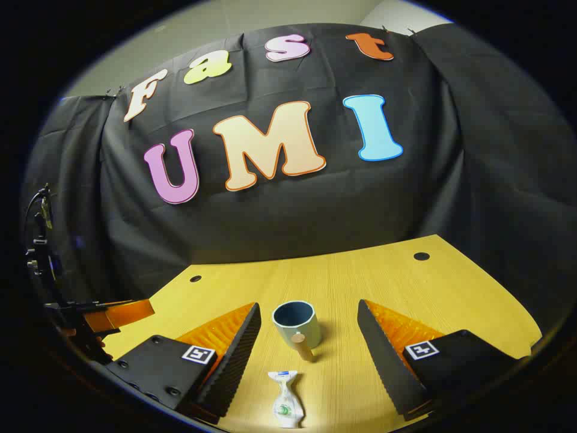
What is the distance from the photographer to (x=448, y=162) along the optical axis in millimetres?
535

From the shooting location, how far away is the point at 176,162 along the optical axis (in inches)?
24.84

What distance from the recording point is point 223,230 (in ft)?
2.37

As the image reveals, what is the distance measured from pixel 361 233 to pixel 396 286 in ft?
0.96

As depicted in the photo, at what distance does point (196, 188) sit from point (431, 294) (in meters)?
0.83

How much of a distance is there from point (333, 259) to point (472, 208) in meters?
0.65

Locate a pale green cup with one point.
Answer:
(297, 323)

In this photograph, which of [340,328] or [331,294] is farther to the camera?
[331,294]

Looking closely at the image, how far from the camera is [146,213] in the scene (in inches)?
26.48

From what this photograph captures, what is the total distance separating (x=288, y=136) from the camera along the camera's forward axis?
23.35 inches

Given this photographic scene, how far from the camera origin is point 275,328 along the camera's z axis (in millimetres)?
373

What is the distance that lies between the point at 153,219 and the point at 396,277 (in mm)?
947

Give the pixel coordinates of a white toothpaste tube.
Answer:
(286,399)

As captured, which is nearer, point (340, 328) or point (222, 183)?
point (340, 328)

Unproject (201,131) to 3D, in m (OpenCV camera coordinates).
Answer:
(-0.330, -0.357, 0.600)

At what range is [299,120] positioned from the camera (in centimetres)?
57.4

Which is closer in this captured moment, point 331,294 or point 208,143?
point 331,294

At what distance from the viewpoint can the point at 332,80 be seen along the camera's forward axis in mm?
521

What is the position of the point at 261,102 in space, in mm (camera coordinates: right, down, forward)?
(-108, -455, 565)
